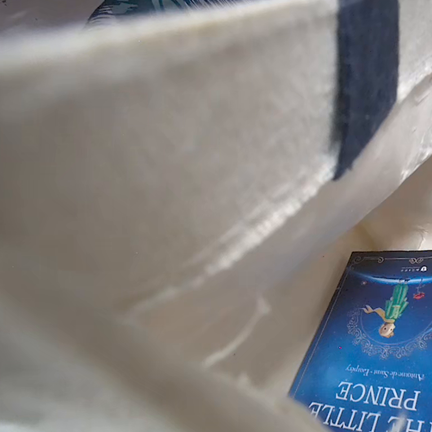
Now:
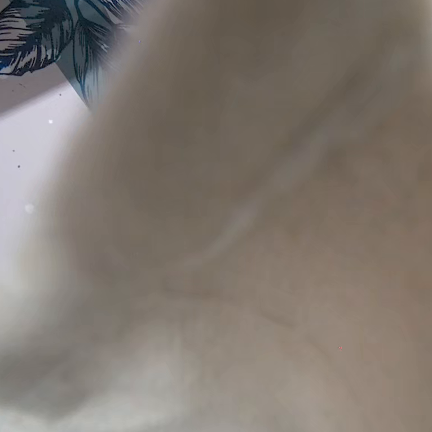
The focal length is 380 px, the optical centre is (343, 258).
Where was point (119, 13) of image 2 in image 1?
[197, 7]
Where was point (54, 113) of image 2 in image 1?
hidden
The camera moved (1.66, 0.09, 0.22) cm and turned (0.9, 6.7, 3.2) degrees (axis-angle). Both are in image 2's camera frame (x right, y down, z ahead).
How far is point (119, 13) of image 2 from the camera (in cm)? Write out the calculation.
In image 1: (197, 7)
Lens distortion: small, but non-square pixels can throw off triangulation
Depth ≈ 49.3 cm
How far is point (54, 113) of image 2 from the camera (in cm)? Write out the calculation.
In image 1: hidden, so can't triangulate
Depth ≈ 48.3 cm
